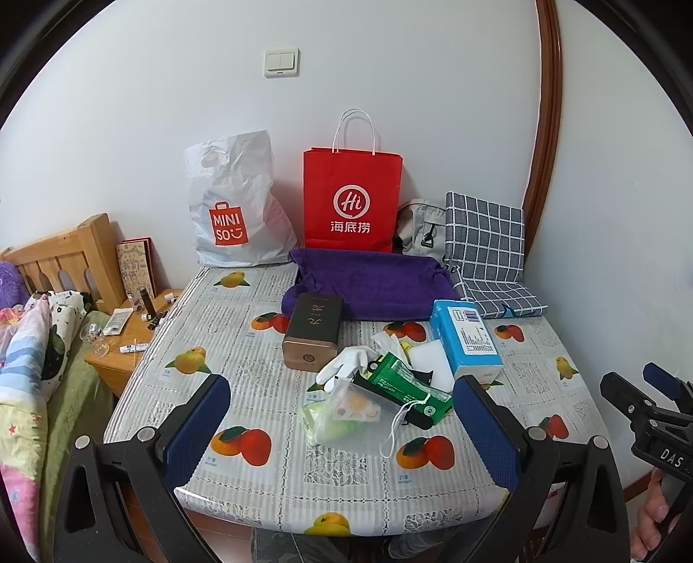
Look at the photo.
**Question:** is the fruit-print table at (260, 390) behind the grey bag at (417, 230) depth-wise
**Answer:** No.

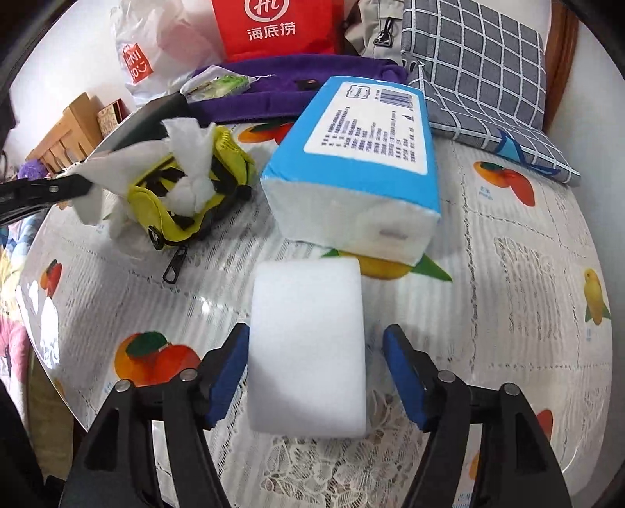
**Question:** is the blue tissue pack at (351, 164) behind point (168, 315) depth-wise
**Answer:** No.

